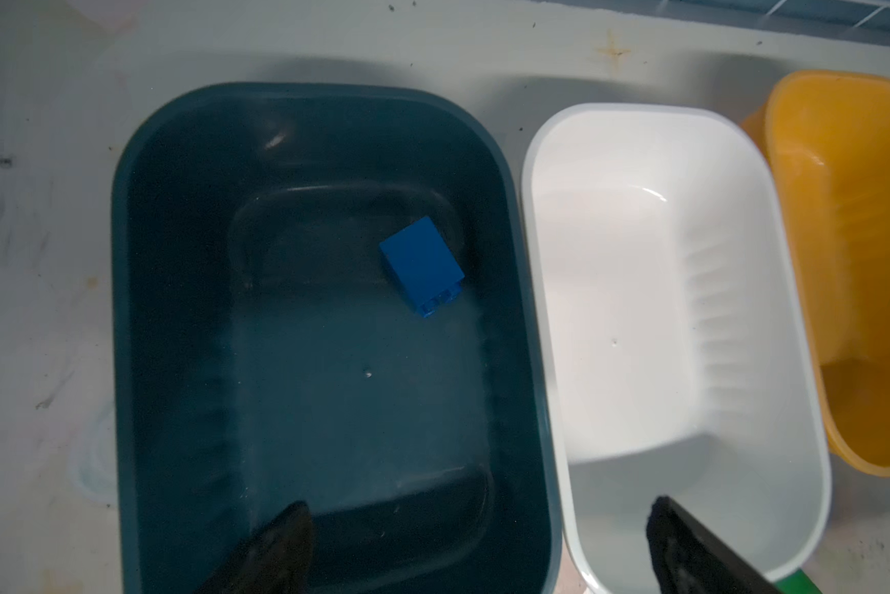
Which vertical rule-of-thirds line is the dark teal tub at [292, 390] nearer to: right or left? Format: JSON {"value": "left"}
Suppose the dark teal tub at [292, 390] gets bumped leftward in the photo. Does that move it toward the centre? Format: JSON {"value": "no"}
